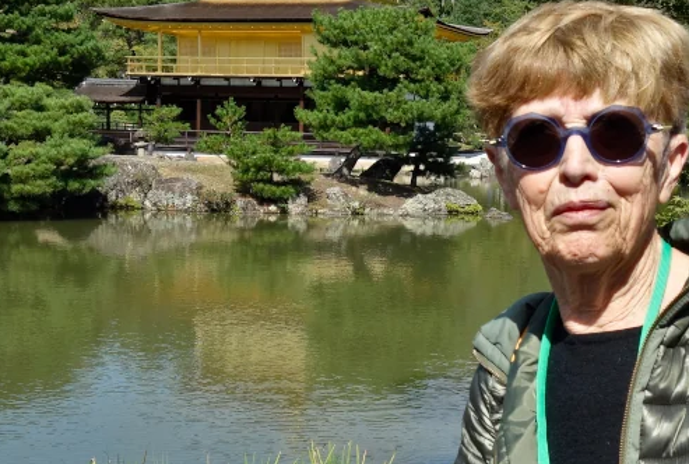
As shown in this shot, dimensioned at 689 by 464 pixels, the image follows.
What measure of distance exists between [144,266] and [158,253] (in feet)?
2.91

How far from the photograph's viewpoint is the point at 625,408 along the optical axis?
101cm

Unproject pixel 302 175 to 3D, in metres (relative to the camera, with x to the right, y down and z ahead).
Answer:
(-0.66, -0.88, 18.20)

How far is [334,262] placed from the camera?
13.8m

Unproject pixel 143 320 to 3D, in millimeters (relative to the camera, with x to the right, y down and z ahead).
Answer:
(-1814, 799, 10453)

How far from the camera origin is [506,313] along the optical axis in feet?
3.77

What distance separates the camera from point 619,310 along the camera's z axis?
3.61ft

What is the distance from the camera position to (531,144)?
111 centimetres

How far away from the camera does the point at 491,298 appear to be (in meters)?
11.5

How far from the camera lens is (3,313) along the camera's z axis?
1061 centimetres

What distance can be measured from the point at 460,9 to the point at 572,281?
3188cm

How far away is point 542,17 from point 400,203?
56.6 ft

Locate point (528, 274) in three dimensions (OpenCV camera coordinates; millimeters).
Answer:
(2040, 473, 12996)

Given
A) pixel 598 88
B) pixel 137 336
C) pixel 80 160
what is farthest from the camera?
pixel 80 160

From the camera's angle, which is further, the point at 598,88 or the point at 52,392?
the point at 52,392

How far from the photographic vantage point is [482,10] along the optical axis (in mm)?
31223

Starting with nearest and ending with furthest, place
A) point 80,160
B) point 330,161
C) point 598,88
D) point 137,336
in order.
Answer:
point 598,88, point 137,336, point 80,160, point 330,161

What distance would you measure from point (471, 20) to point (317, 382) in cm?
2434

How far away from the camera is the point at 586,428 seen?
3.43 ft

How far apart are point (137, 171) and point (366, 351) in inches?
383

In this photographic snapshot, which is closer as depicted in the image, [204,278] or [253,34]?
[204,278]

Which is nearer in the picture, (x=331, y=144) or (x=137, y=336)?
(x=137, y=336)

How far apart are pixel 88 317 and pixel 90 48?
761 centimetres
